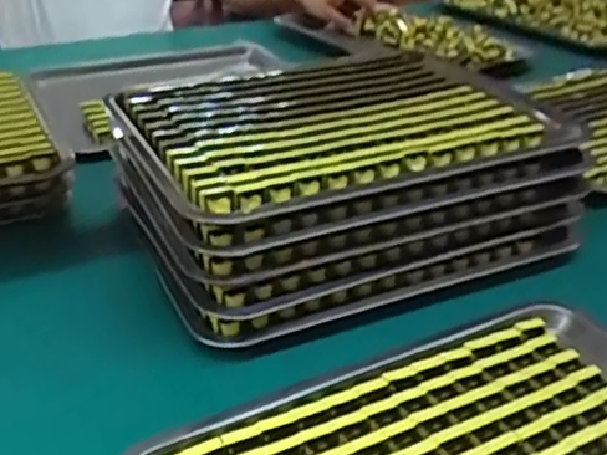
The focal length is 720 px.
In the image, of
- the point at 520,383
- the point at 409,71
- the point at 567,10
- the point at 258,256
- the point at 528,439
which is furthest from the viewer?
the point at 567,10

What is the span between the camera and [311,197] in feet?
1.84

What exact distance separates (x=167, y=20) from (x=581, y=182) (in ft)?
3.28

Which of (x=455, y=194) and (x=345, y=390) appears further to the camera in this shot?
(x=455, y=194)

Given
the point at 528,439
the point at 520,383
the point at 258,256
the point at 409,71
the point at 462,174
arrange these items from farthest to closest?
the point at 409,71 > the point at 462,174 > the point at 258,256 > the point at 520,383 > the point at 528,439

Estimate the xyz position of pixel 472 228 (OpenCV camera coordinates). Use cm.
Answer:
(15.3, 0.1, 66.0)

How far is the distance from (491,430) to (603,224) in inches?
18.25

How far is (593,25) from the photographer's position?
4.547ft

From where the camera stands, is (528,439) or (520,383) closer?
(528,439)

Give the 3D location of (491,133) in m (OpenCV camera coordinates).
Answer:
(0.163, -0.081, 0.631)

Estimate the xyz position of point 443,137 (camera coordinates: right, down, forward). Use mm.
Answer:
(123, -79, 638)

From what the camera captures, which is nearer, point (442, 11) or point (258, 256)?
point (258, 256)

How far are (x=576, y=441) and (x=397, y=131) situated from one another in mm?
301

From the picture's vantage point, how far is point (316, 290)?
60.3cm

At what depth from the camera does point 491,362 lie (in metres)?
0.53

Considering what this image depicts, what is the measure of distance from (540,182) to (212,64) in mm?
723

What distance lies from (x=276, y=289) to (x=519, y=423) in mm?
207

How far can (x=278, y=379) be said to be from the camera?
2.250 ft

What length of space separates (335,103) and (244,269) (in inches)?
8.89

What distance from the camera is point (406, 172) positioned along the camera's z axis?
1.956 feet

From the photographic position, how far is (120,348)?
67.3cm

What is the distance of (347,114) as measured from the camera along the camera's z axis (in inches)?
26.95

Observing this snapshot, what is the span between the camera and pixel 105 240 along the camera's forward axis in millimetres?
763
